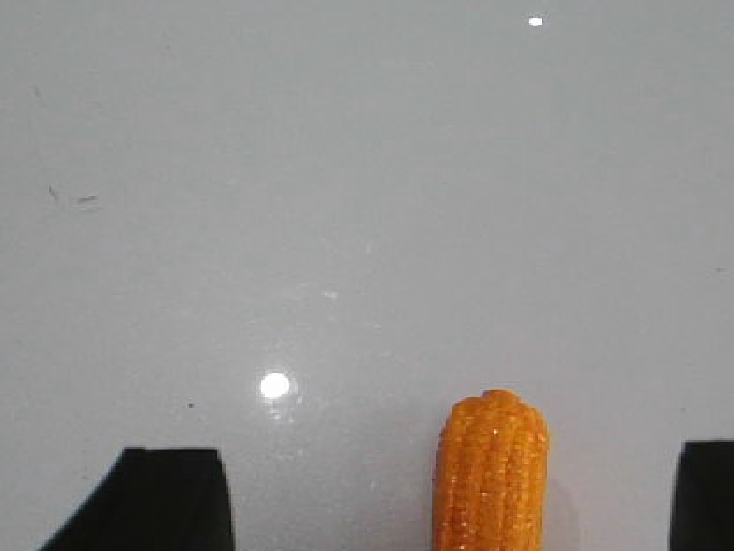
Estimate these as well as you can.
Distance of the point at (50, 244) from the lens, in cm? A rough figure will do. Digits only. 50
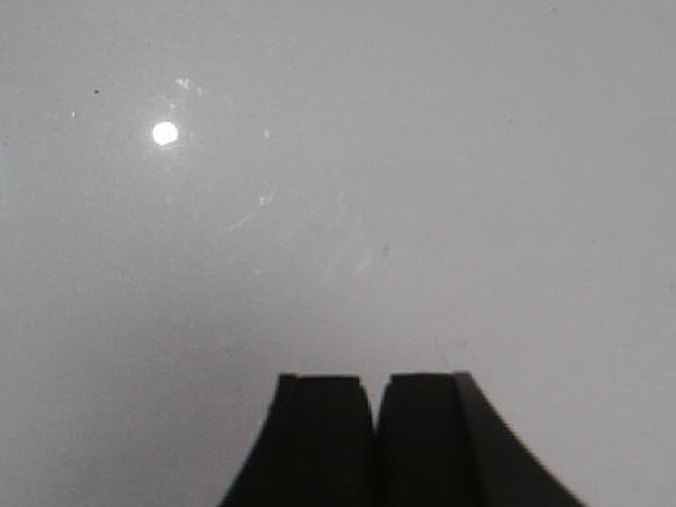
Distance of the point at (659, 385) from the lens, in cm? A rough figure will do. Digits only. 37
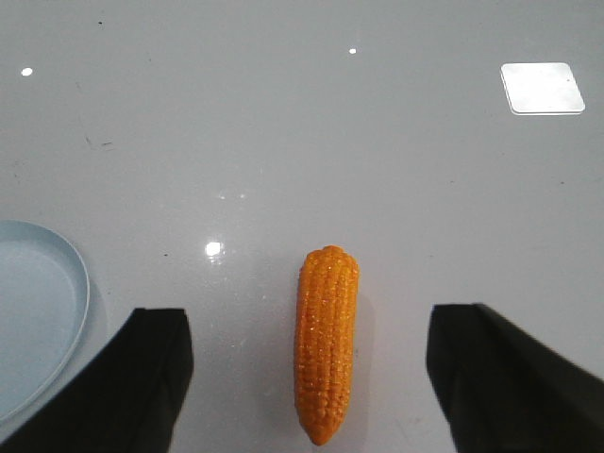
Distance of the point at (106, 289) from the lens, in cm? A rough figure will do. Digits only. 40
